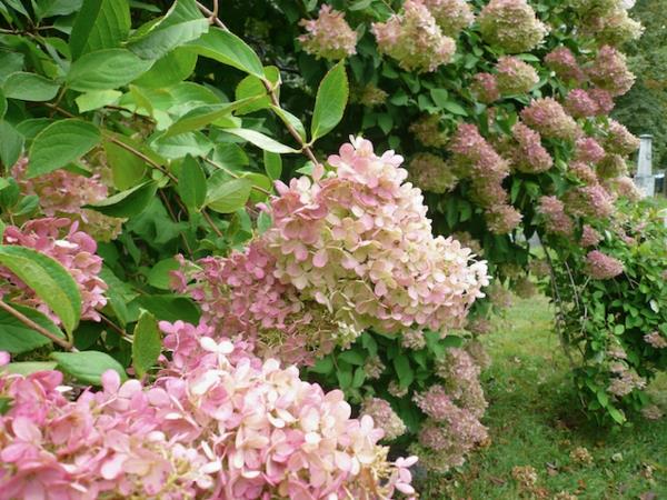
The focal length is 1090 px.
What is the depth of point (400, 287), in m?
1.062
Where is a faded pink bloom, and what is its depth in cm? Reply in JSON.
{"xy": [550, 120], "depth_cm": 238.6}
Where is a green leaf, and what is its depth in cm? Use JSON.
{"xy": [205, 117], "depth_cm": 94.2}
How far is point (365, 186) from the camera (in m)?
1.038
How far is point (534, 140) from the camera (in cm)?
235.7
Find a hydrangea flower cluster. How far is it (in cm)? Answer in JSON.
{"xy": [340, 263], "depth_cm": 104.9}
